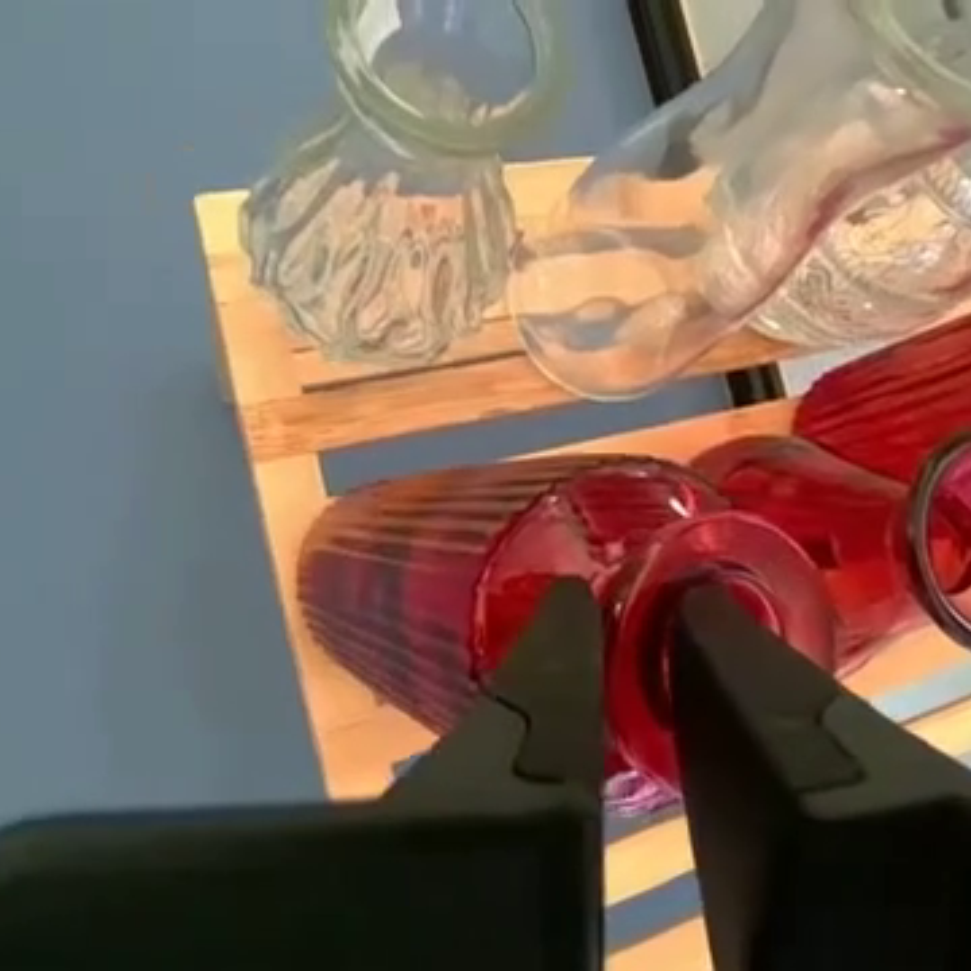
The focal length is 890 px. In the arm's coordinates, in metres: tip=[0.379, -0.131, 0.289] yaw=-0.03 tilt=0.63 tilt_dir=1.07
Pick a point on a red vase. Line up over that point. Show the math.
Red vase: at (459, 608)
Going straight down, the gripper lands at: (350, 649)
Gap right in the image ≈ -0.015 m, after correcting for the viewing angle (in raw pixels, the point is right of the landing spot)
Gap up in the image ≈ 0.004 m
Image right, in the arm's axes = (cos(yaw), sin(yaw)) = (cos(-0.03), sin(-0.03)) = (1.000, -0.030)
Image up, in the arm's axes = (-sin(yaw), cos(yaw)) = (0.030, 1.000)
Move = gap right · image right + gap up · image up = -0.015 · (1.000, -0.030) + 0.004 · (0.030, 1.000) = (-0.015, 0.004) m
Target = tip + move = (0.379, -0.131) + (-0.015, 0.004) = (0.364, -0.127) m
Length of the move = √((-0.015)² + 0.004²) = 0.016 m
Lined up before the move (within 0.02 m)? 0.016 < 0.02, so yes
